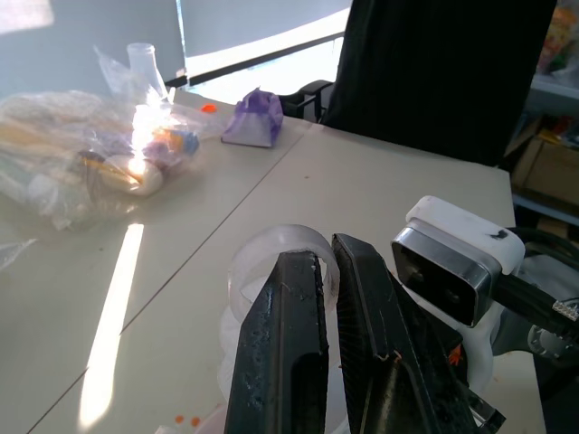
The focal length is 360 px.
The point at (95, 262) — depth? 41.4 cm
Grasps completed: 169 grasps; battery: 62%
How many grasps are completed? 169 grasps
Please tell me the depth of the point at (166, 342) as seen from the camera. 34.4 cm
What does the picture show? Black gripper fingers hold a translucent white ring-shaped object above a pale table, with a clear plastic bag of items and a purple and white packet farther back.
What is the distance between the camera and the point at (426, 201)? 15.4 cm
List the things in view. Black gripper, translucent ring-shaped object, camera-like device, plastic bag of items, purple packet, table, black chair
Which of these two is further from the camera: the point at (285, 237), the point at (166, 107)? the point at (166, 107)
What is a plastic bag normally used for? Holding or carrying things
